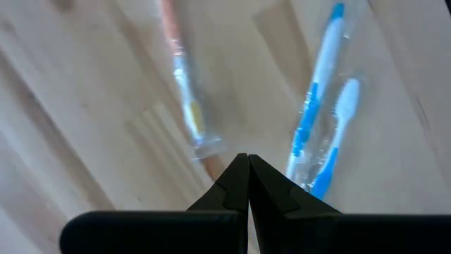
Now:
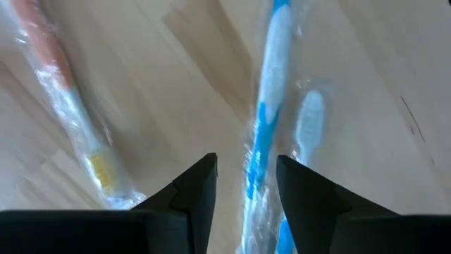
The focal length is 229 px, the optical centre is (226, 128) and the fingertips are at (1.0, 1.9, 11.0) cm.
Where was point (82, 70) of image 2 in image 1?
[193, 45]
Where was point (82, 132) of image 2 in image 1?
[185, 87]
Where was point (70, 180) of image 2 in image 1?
[163, 125]
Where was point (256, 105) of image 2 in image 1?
[310, 84]
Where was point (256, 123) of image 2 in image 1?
[309, 97]
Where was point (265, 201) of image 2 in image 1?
[306, 157]
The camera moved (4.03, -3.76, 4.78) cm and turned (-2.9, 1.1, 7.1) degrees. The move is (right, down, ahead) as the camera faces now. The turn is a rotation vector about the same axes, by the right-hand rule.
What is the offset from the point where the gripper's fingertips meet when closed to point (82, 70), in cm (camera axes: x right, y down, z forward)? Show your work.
Same point in image 1: (193, 45)
Lens distortion: small
With the camera's turn undone = (193, 45) rotated by (2.9, -1.1, -7.1) degrees = (177, 36)
Disparity in x = 177 - 82 = 95 px
Pixels from centre = 177 - 226 = -49 px
Depth = (focal length * move right - pixels from centre * move ahead) / disparity = (229 * 4.03 - (-49) * 4.78) / 95 = (922.87 - (-234.22)) / 95 = 1157.09 / 95 = 12.2 cm
Right of the camera = (x - centre x) * depth / focal length = (82 - 226) * 12.2 / 229 = -7.7 cm
Down from the camera = (y - centre y) * depth / focal length = (70 - 128) * 12.2 / 229 = -3.1 cm
Offset = (right, down, depth) - fingertips = (-7.7, -3.1, 12.2) - (1.0, 1.9, 11.0) = (-8.7, -5.0, 1.2) cm
Between the fingers? no
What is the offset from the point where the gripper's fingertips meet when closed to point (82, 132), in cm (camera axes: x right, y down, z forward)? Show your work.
Same point in image 1: (185, 87)
Lens distortion: small
With the camera's turn undone = (185, 87) rotated by (2.9, -1.1, -7.1) degrees = (174, 81)
Disparity in x = 174 - 82 = 92 px
Pixels from centre = 174 - 226 = -52 px
Depth = (focal length * move right - pixels from centre * move ahead) / disparity = (229 * 4.03 - (-52) * 4.78) / 92 = (922.87 - (-248.56)) / 92 = 1171.43 / 92 = 12.7 cm
Right of the camera = (x - centre x) * depth / focal length = (82 - 226) * 12.7 / 229 = -8.0 cm
Down from the camera = (y - centre y) * depth / focal length = (132 - 128) * 12.7 / 229 = 0.2 cm
Offset = (right, down, depth) - fingertips = (-8.0, 0.2, 12.7) - (1.0, 1.9, 11.0) = (-9.0, -1.7, 1.7) cm
Between the fingers? no
